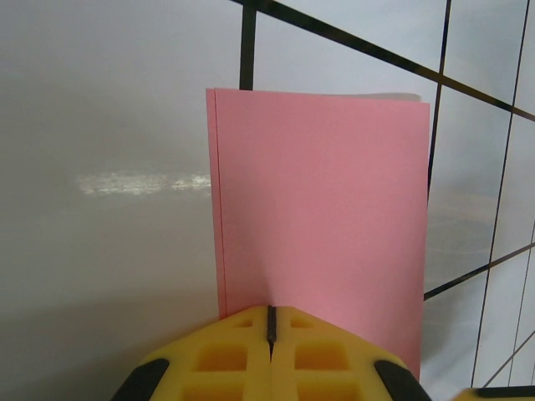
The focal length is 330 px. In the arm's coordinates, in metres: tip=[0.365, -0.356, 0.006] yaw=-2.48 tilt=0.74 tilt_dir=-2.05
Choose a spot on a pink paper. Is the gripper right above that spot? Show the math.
Pink paper: pixel (320, 175)
Where the gripper would land: (265, 319)
Offset right in the picture ≈ 0.021 m
Offset up in the picture ≈ 0.040 m
Picture right, in the arm's axes = (cos(yaw), sin(yaw)) = (cos(-2.48), sin(-2.48)) = (-0.789, -0.614)
Picture up, in the arm's axes = (-sin(yaw), cos(yaw)) = (0.614, -0.789)
Move = offset right · picture right + offset up · picture up = 0.021 · (-0.789, -0.614) + 0.040 · (0.614, -0.789) = (0.008, -0.044) m
Goal = tip + move = (0.365, -0.356) + (0.008, -0.044) = (0.373, -0.400) m
Distance to move = √(0.008² + (-0.044)²) = 0.045 m
Lined up (within 0.02 m)? 0.045 ≥ 0.02, so no
